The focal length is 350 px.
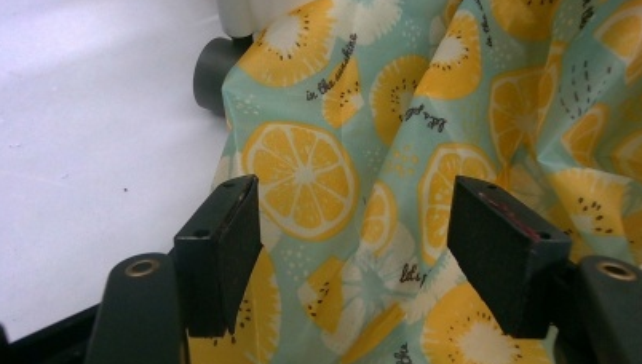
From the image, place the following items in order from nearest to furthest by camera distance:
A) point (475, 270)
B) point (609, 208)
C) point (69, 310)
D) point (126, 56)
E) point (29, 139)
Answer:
1. point (475, 270)
2. point (609, 208)
3. point (69, 310)
4. point (29, 139)
5. point (126, 56)

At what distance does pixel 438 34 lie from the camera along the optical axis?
0.158 meters

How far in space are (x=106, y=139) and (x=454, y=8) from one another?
0.176 metres

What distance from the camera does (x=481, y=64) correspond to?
13.2 cm

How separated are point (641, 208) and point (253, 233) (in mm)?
123

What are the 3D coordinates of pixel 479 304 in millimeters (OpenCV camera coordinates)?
(60, 46, 130)

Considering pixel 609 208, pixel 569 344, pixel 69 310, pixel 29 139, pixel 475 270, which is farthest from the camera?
pixel 29 139

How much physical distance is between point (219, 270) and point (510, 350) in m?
0.116

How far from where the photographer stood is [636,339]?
48 mm

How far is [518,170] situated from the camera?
5.47 inches

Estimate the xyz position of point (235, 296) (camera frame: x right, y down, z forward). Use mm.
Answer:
(-19, 25, 76)

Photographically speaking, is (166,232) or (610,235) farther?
(166,232)

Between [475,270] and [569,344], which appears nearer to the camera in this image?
[569,344]

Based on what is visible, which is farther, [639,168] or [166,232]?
[166,232]

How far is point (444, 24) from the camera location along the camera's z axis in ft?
0.518

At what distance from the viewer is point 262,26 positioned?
0.147 metres

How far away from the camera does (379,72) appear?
0.504ft

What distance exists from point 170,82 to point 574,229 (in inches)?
7.69

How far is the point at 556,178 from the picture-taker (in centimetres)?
11.1

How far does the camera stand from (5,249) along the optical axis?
0.142 m

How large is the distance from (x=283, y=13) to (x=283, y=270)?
0.101 m

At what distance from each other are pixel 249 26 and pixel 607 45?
127 millimetres

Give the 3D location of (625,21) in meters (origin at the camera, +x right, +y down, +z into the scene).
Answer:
(0.089, -0.047, 0.101)
